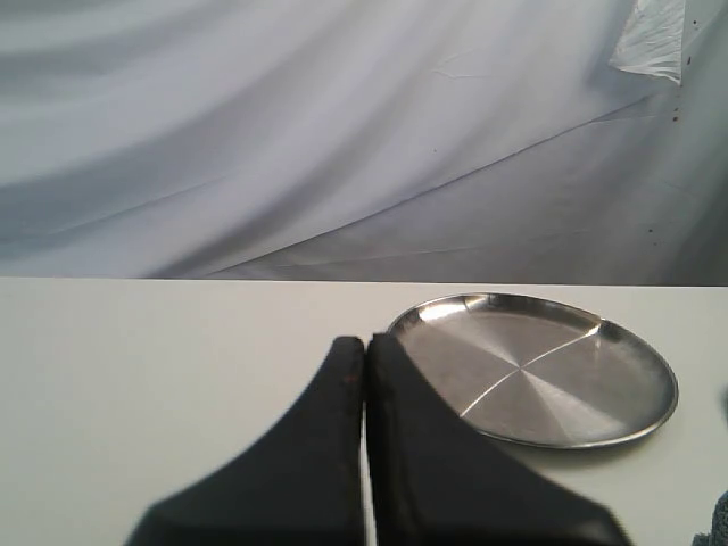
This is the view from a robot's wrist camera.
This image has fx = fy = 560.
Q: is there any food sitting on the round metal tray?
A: no, the tray is empty.
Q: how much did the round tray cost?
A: can't tell from the photo.
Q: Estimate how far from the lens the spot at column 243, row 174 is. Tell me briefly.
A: Roughly 101.6 centimetres.
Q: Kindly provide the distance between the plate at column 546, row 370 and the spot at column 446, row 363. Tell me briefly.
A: Somewhere around 8.5 centimetres.
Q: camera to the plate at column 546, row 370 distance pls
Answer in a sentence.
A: The depth is 48.5 centimetres.
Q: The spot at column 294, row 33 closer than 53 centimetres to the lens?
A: No
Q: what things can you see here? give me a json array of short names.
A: ["round metal tray", "white tabletop", "white sheet backdrop", "dark gripper fingers", "partly visible dark object at the right edge"]
